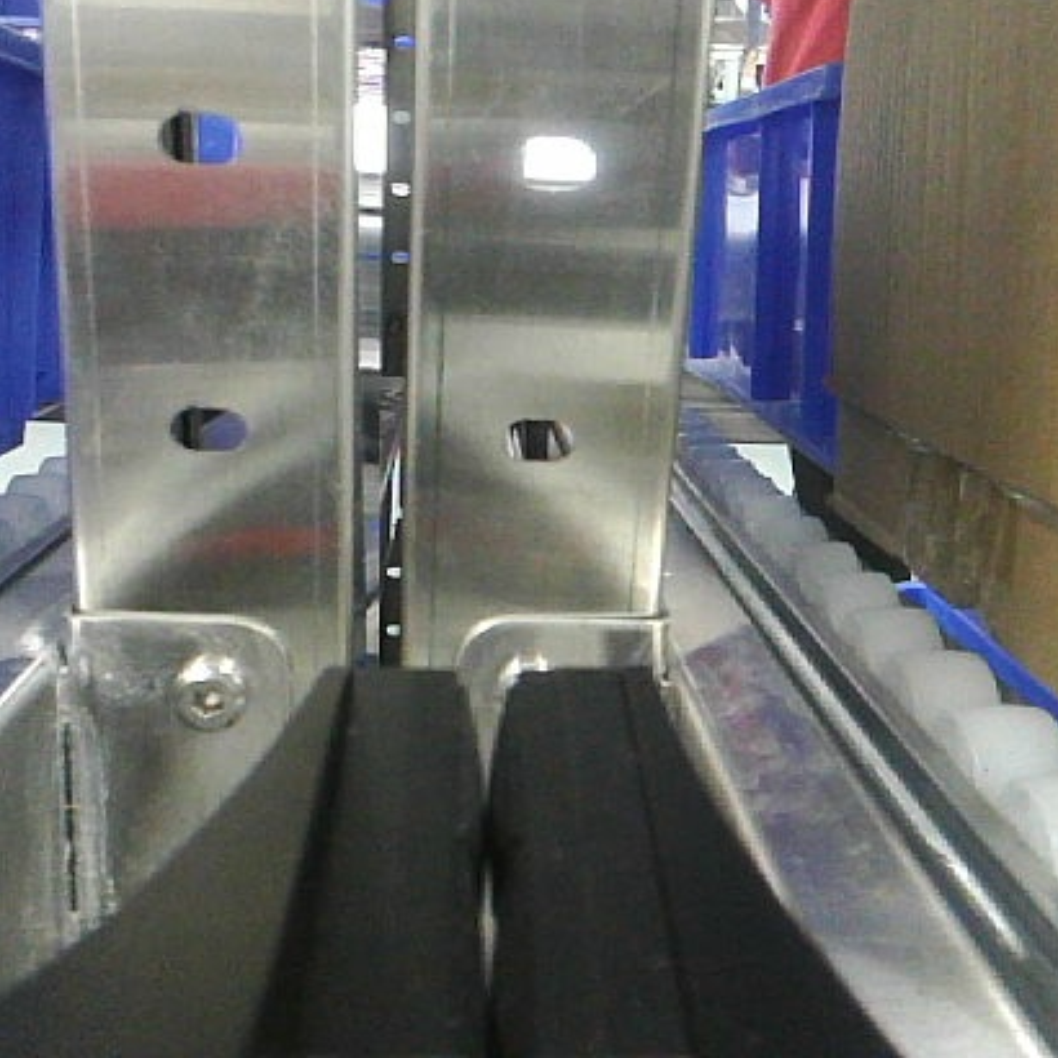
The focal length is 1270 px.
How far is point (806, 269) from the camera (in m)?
0.590
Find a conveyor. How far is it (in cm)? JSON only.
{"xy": [643, 785], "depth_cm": 8.7}
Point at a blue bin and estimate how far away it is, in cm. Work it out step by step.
Pixel: (754, 285)
Endpoints: (762, 413), (766, 88)
Apparent size = √((766 - 762)² + (413 - 88)²) = 325 px
Physical size ≈ 16.3 cm
Distance from the camera = focal length · physical size / apparent size = 1270 · 16.3 / 325 = 63.7 cm
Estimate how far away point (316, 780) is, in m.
0.088
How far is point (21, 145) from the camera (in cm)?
53.6
